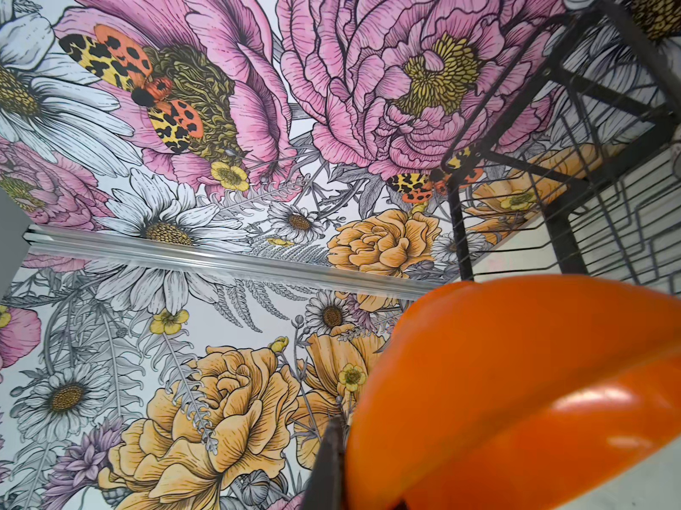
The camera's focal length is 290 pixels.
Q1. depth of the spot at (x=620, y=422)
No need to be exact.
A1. roughly 9 cm

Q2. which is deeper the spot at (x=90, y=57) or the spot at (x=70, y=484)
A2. the spot at (x=70, y=484)

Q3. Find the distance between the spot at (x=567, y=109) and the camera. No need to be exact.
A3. roughly 37 cm

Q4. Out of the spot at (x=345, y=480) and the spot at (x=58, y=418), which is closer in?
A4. the spot at (x=345, y=480)

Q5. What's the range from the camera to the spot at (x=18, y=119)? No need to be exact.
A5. roughly 42 cm

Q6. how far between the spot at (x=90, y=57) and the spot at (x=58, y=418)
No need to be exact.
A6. roughly 54 cm

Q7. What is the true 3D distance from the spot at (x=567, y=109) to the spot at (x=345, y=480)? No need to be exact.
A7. roughly 49 cm

